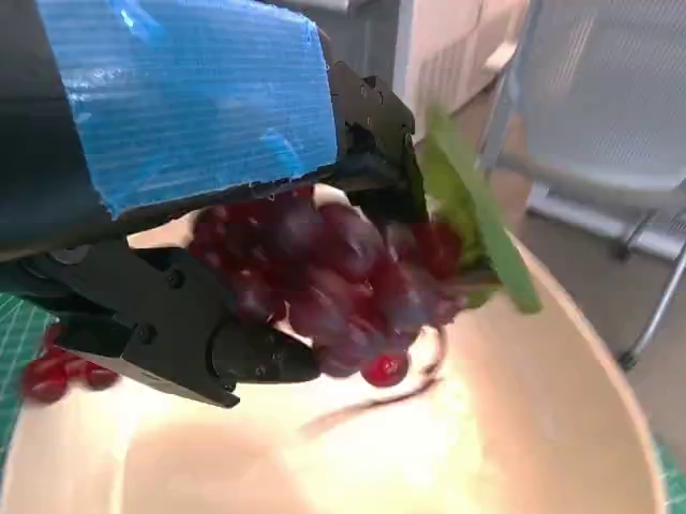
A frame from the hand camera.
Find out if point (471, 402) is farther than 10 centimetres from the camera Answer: Yes.
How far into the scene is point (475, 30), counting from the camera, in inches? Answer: 88.6 inches.
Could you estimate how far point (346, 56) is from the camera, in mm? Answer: 1964 millimetres.
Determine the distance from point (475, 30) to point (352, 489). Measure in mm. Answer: 2561 millimetres.
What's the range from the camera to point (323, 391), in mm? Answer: 228 millimetres.
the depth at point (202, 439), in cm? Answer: 20.6 centimetres.
